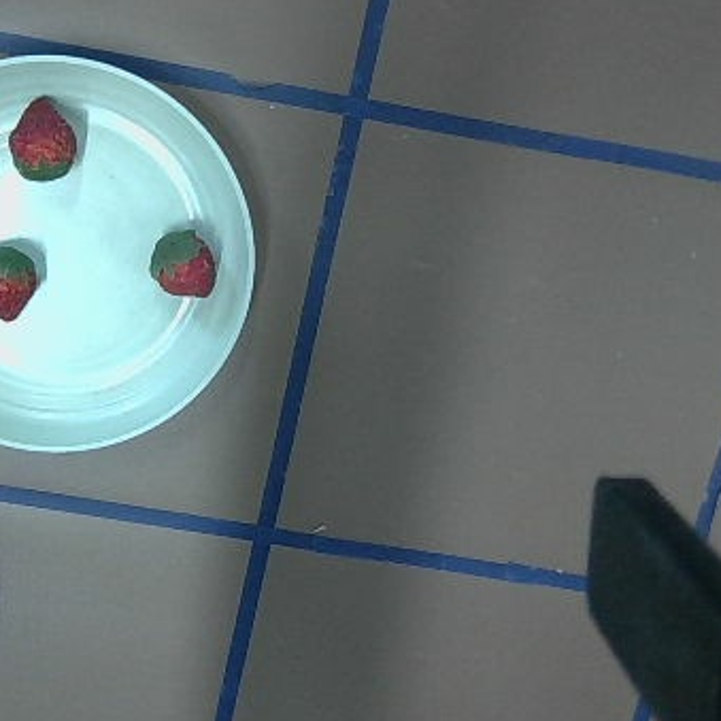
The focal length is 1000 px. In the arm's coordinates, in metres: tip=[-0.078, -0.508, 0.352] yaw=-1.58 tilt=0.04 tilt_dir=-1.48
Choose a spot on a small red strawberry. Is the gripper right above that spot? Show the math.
Small red strawberry: pixel (43, 145)
Spot straight below the gripper: (234, 204)
Offset right in the image: about -0.088 m
Offset up in the image: about 0.031 m
Image right, in the arm's axes = (cos(yaw), sin(yaw)) = (cos(-1.58), sin(-1.58)) = (-0.009, -1.000)
Image up, in the arm's axes = (-sin(yaw), cos(yaw)) = (1.000, -0.009)
Move = offset right * image right + offset up * image up = -0.088 * (-0.009, -1.000) + 0.031 * (1.000, -0.009) = (0.032, 0.088) m
New position = tip + move = (-0.078, -0.508) + (0.032, 0.088) = (-0.046, -0.420) m
Distance to move = sqrt(0.032^2 + 0.088^2) = 0.094 m
Lined up (within 0.02 m)? 0.094 >= 0.02, so no
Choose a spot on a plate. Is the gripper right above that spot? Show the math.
Plate: pixel (105, 354)
Spot straight below the gripper: (234, 204)
Offset right in the image: about -0.067 m
Offset up in the image: about -0.079 m
Image right, in the arm's axes = (cos(yaw), sin(yaw)) = (cos(-1.58), sin(-1.58)) = (-0.009, -1.000)
Image up, in the arm's axes = (-sin(yaw), cos(yaw)) = (1.000, -0.009)
Move = offset right * image right + offset up * image up = -0.067 * (-0.009, -1.000) + (-0.079) * (1.000, -0.009) = (-0.078, 0.068) m
New position = tip + move = (-0.078, -0.508) + (-0.078, 0.068) = (-0.156, -0.440) m
Distance to move = sqrt((-0.078)^2 + 0.068^2) = 0.103 m
Lined up (within 0.02 m)? 0.103 >= 0.02, so no
